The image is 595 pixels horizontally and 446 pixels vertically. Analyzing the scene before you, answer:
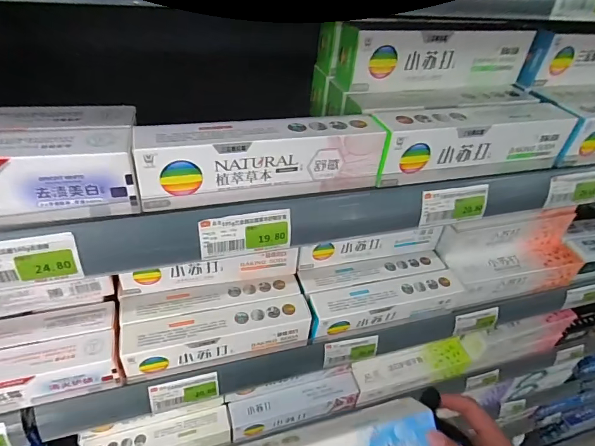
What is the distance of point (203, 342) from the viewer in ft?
1.509

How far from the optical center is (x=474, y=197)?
0.420m

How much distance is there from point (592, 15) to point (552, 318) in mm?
663

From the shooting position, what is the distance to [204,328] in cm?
46.8

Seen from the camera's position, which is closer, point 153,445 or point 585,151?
point 585,151

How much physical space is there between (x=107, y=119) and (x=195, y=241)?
121 mm

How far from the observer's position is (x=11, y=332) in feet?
1.462

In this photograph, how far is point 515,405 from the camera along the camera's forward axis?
103.8 centimetres

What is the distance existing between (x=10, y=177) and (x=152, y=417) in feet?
1.549

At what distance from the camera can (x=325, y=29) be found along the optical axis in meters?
0.426

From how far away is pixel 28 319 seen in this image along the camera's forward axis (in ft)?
1.506

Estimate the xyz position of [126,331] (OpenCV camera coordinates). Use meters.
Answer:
(-0.195, 0.124, 0.454)

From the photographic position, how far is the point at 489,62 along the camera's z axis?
1.445ft

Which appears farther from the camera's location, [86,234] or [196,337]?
[196,337]

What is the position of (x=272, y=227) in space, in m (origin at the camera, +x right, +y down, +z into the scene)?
(-0.023, 0.004, 0.355)

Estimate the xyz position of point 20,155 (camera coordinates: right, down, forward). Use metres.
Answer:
(-0.189, -0.046, 0.271)

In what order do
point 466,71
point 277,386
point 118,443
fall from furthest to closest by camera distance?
point 277,386 > point 118,443 > point 466,71

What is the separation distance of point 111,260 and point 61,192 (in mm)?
65

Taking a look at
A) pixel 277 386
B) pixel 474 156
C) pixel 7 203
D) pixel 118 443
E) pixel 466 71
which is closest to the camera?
pixel 7 203

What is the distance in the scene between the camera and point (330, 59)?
0.429 meters

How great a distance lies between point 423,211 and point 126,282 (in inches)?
13.97

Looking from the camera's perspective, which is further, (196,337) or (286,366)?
(286,366)

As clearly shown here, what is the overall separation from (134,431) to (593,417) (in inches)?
59.06
